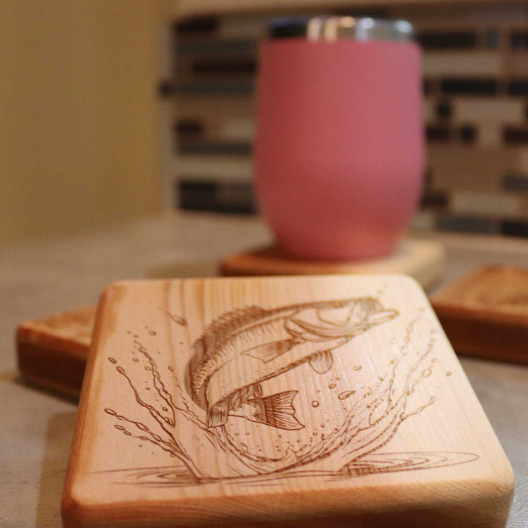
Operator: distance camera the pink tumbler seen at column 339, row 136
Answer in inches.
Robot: 19.6 in.
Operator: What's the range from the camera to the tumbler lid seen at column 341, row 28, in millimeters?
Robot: 488 mm.
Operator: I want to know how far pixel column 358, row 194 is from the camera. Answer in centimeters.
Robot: 50.5 cm.
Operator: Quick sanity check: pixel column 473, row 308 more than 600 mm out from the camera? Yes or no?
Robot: No.
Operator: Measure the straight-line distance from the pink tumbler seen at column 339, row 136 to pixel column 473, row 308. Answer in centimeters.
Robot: 11.0 cm.
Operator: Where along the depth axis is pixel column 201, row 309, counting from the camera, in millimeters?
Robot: 389 mm.
